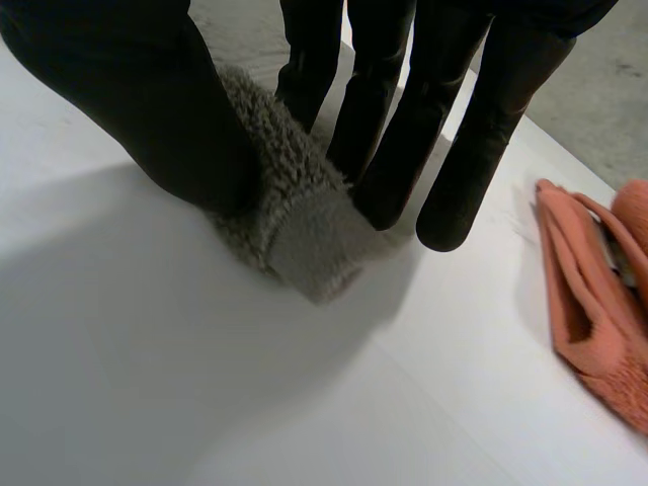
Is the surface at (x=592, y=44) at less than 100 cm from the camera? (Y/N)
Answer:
Y
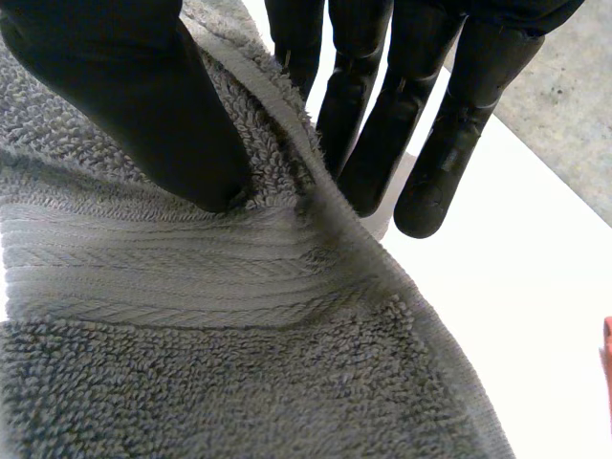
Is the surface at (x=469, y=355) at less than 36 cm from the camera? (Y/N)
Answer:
Y
